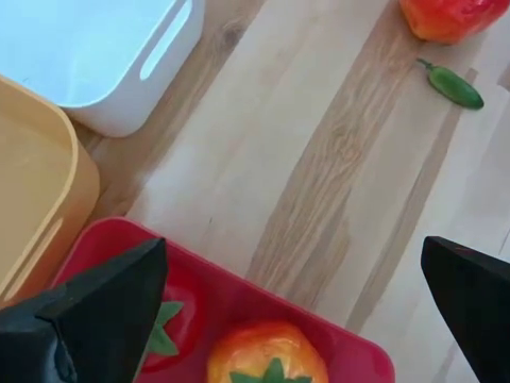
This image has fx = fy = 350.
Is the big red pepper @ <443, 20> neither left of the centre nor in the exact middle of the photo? Yes
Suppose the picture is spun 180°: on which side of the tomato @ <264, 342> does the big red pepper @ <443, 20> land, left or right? Left
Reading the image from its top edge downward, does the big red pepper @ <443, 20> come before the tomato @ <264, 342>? Yes
